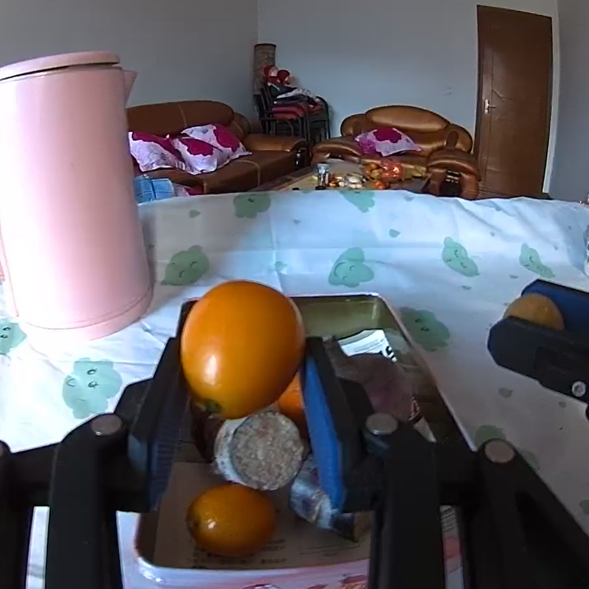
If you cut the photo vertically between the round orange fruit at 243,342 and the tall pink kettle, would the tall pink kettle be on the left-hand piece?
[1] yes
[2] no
[1]

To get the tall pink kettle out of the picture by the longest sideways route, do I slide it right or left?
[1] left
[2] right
[2]

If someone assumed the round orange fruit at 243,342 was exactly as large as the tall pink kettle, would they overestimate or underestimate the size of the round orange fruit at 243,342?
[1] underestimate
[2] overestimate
[2]

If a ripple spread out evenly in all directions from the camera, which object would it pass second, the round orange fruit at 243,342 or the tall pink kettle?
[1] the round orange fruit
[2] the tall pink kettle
[2]

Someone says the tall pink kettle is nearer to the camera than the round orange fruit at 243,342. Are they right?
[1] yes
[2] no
[2]

